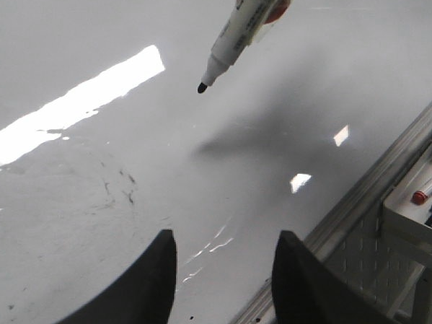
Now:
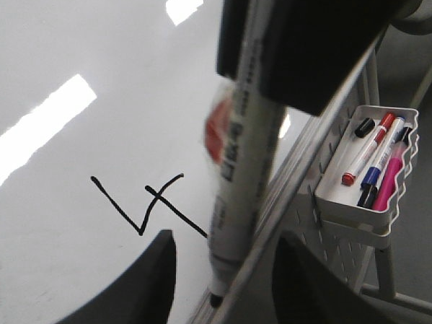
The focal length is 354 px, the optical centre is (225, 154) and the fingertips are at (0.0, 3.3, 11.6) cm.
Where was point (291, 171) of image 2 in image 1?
[381, 173]
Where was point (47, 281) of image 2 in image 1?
[169, 209]
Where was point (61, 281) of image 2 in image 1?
[179, 212]
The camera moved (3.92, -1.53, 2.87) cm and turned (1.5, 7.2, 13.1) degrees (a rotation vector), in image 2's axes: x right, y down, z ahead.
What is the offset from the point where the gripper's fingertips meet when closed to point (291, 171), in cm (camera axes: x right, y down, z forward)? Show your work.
Match in image 1: (381, 173)
Lens distortion: small
Without the rotation = (381, 173) rotated by (-1.5, -7.2, -13.1) degrees = (332, 152)
Disparity in x = 332 − 291 = 41 px
Pixels from centre = 332 − 225 = 107 px
Depth = (focal length × move right − pixels from centre × move ahead) / disparity = (354 × 3.92 − 107 × 2.87) / 41 = (1387.68 − 307.09) / 41 = 1080.59 / 41 = 26.4 cm
Right of the camera = (x − centre x) × depth / focal length = (291 − 225) × 26.4 / 354 = 4.9 cm
Down from the camera = (y − centre y) × depth / focal length = (171 − 154) × 26.4 / 354 = 1.3 cm
From the fingertips = (right, down, depth) − fingertips = (4.9, 1.3, 26.4) − (0.0, 3.3, 11.6) = (4.9, -2.0, 14.8) cm
Would closing now pinch that exact spot? no
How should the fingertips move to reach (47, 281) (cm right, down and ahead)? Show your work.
Match in image 1: (169, 209)
Lens distortion: small
Without the rotation = (169, 209) rotated by (-1.5, -7.2, -13.1) degrees = (138, 237)
Disparity in x = 138 − 47 = 91 px
Pixels from centre = 138 − 225 = -87 px
Depth = (focal length × move right − pixels from centre × move ahead) / disparity = (354 × 3.92 − (-87) × 2.87) / 91 = (1387.68 − (-249.69)) / 91 = 1637.37 / 91 = 18.0 cm
Right of the camera ≈ -8.9 cm
Down from the camera ≈ 6.3 cm
From the fingertips = (right, down, depth) − fingertips = (-8.9, 6.3, 18.0) − (0.0, 3.3, 11.6) = (-8.9, 3.0, 6.4) cm
Would closing now pinch that exact spot? no
